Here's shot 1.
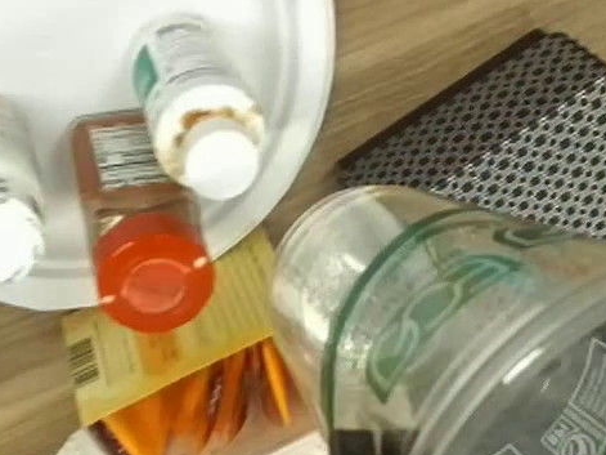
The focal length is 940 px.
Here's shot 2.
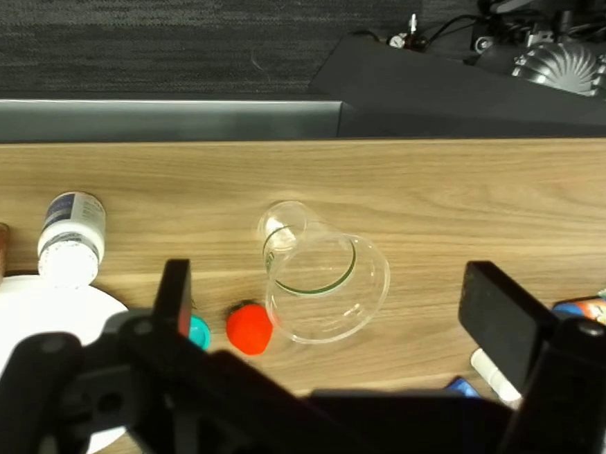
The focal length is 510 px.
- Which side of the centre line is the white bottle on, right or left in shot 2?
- Left
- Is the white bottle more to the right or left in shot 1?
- Left
